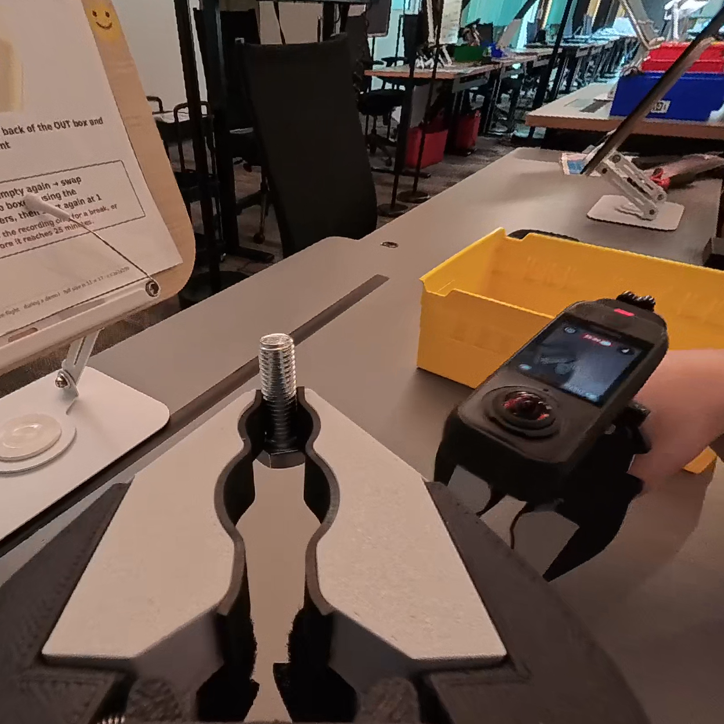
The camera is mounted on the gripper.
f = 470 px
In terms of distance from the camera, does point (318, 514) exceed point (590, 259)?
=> no
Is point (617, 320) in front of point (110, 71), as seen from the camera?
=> yes
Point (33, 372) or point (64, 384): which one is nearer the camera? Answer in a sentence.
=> It looks like point (64, 384) is nearer.
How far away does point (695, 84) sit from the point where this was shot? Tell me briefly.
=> Approximately 174.5 centimetres.
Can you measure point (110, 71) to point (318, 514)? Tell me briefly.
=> Straight line: 38.0 centimetres.
